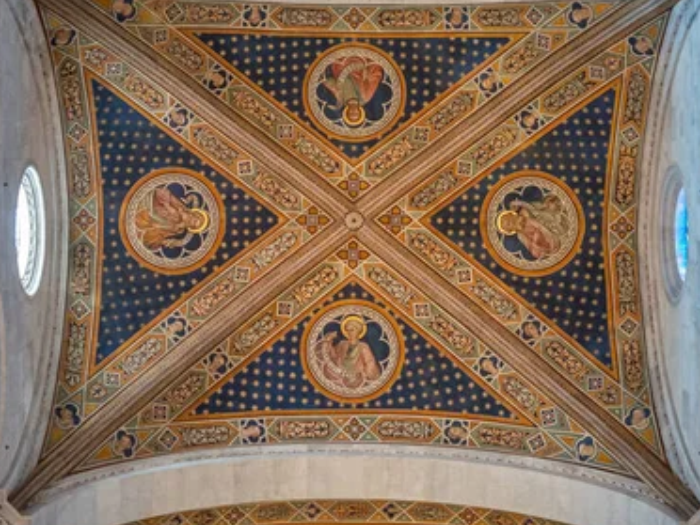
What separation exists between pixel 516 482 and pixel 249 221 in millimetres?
5534

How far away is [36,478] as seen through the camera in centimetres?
1572

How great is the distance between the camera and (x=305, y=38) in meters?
17.1

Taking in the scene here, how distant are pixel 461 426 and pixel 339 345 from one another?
2.22 metres

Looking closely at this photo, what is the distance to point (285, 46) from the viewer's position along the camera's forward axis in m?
17.1

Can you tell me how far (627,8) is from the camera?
1566 cm

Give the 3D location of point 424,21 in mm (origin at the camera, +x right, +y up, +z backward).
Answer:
(1084, 3512, -16839)

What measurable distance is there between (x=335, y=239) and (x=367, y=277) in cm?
77

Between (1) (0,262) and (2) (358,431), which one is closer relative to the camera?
(1) (0,262)

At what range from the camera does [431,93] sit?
17.3 metres

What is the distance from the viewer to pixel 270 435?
17.6 metres

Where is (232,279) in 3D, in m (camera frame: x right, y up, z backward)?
(-1.79, -0.26, -17.68)

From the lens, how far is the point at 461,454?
17236 millimetres

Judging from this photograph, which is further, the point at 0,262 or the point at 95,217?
the point at 95,217

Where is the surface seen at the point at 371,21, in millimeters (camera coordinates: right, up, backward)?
(317, 3528, -16920)

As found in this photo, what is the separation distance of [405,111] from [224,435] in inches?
219

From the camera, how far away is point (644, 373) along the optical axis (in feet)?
55.2

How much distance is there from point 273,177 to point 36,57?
3846mm

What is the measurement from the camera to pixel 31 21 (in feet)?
51.8

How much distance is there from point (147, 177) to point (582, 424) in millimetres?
7384
